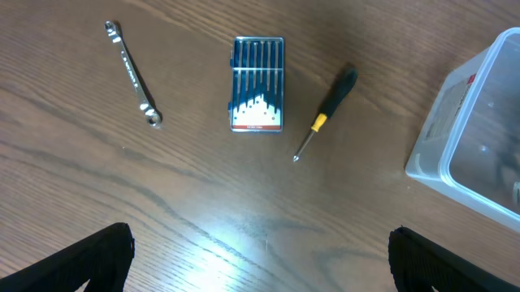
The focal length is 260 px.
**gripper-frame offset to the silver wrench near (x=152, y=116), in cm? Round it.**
left: 15; down: 5; forward: 27

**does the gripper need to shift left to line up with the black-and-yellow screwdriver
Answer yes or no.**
no

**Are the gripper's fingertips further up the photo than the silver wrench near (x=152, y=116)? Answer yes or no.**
no

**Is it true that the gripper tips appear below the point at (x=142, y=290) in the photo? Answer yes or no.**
no

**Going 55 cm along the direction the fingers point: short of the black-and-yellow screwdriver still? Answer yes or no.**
no

